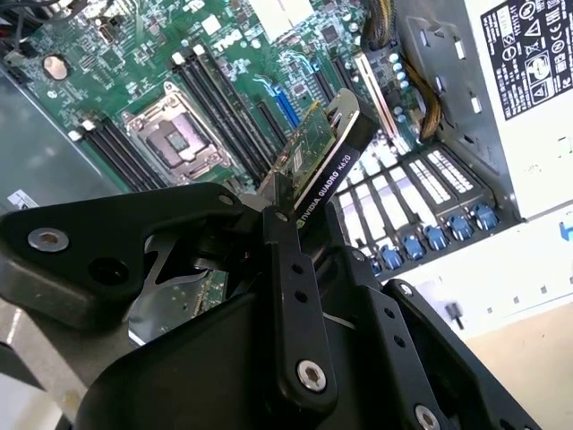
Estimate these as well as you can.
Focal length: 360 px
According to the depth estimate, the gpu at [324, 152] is 0.13 m from the camera.
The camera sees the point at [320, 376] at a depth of 0.07 m.
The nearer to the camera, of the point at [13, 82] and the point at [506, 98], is the point at [506, 98].
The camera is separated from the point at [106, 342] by 0.07 m.
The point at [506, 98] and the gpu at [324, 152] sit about 0.14 m from each other.
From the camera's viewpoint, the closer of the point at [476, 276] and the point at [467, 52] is the point at [467, 52].
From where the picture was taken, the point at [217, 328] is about 0.07 m away.
